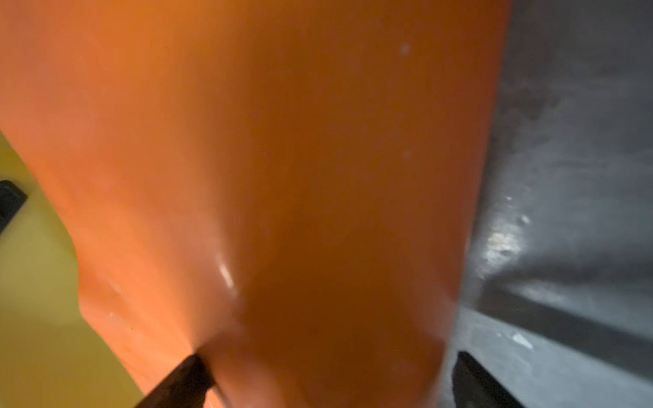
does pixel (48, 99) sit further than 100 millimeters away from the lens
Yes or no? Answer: no
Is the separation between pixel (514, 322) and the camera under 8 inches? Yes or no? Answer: yes
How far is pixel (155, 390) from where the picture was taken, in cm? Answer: ~7.8 centimeters
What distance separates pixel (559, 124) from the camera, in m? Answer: ~0.070 meters
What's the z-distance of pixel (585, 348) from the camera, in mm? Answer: ~86 millimeters
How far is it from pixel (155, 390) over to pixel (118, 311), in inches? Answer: ~2.5 inches
